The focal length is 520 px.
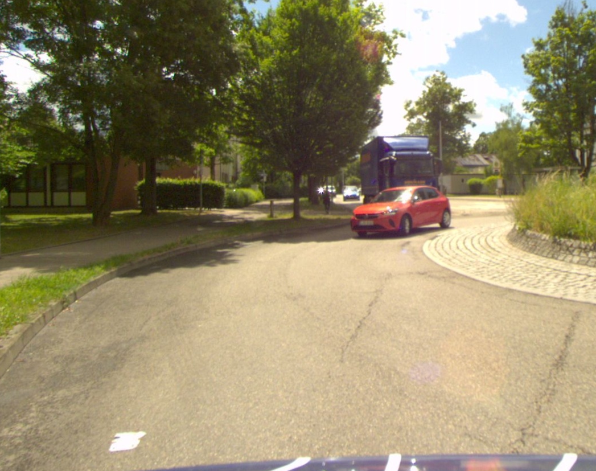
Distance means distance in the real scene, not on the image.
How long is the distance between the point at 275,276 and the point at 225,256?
3582 mm

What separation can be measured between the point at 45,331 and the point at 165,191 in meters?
24.5

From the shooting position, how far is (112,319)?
778 cm

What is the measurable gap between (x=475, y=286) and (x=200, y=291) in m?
4.67

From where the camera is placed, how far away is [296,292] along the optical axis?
8.73 meters

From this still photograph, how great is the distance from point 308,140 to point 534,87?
28.9m

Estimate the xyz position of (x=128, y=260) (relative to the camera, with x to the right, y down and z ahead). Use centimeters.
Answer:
(-343, 49, 1211)

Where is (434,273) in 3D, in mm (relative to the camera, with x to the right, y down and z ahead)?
(2759, 739, 9955)

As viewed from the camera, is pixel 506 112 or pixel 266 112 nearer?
pixel 266 112

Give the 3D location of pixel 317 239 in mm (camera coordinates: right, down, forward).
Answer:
(785, 99, 16633)

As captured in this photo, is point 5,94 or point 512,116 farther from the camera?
point 512,116

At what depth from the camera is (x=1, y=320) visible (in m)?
7.41

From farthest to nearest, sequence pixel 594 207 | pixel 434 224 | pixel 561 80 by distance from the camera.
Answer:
pixel 561 80
pixel 434 224
pixel 594 207

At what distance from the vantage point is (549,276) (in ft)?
28.7

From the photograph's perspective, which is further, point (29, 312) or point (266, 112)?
point (266, 112)

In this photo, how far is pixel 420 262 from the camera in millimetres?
11390

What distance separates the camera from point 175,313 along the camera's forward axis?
26.0 feet

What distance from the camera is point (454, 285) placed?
8795 millimetres

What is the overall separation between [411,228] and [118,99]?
953 centimetres

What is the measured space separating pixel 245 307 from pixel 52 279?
4357 millimetres

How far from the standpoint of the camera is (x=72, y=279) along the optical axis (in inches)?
390

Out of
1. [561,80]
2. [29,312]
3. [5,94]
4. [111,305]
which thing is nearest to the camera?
[29,312]

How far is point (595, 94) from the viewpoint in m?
34.9
